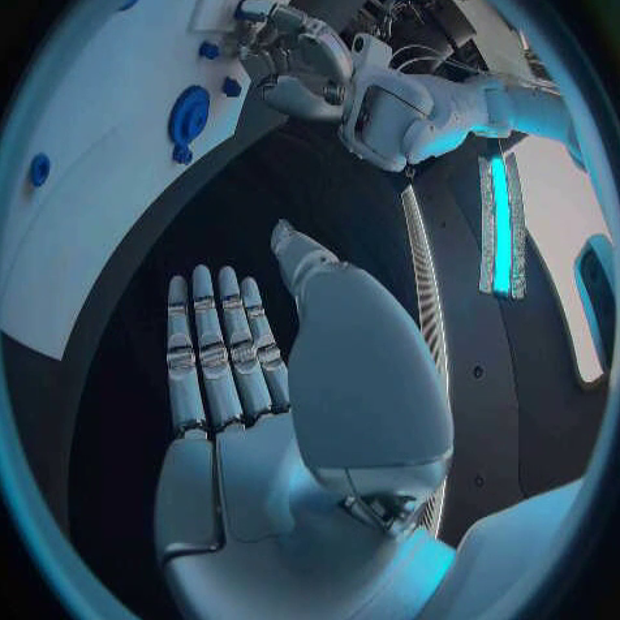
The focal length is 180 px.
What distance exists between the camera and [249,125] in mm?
308

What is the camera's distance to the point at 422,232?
1.874 meters

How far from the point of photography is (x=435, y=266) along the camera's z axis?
157.1 centimetres

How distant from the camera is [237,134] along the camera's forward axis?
0.947 ft

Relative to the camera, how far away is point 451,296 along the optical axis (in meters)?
1.325

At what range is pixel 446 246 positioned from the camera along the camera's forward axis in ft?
5.041

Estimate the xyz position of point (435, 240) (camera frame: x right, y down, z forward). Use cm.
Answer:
(145.9, -64.2, 167.8)

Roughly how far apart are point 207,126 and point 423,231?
7.826 feet

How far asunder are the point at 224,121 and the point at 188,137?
116 mm

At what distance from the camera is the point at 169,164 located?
15.0 cm

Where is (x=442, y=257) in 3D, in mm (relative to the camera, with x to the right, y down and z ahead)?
(1413, -447, 1540)

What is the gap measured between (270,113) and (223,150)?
0.662 ft

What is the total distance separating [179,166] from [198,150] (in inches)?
1.72

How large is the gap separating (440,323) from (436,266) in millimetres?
549

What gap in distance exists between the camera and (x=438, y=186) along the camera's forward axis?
188.4cm

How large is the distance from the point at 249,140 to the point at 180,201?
0.253 meters

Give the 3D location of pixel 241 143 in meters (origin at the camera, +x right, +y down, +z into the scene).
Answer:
(-0.167, -0.330, 0.341)

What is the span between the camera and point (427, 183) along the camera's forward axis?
208.2 centimetres
